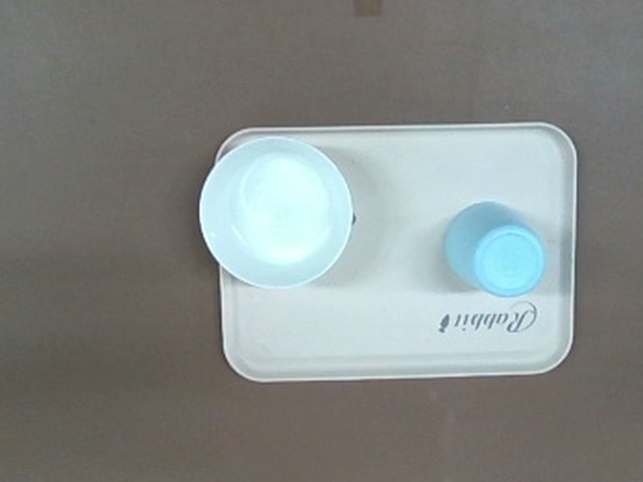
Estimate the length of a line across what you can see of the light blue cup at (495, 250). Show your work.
Physical size ≈ 6.3 cm
Edges: (466, 280), (523, 223)
Size in the image = √((523 - 466)² + (280 - 223)²) = 81 px
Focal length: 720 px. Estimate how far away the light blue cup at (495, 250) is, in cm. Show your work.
Depth = focal length × physical size / size in the image = 720 × 6.3 / 81 = 56.0 cm
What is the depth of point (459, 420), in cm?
64.3
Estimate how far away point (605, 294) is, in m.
0.63
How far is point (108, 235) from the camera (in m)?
0.61
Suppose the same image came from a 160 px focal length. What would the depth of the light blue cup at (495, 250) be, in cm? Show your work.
Depth = focal length × physical size / size in the image = 160 × 6.3 / 81 = 12.4 cm
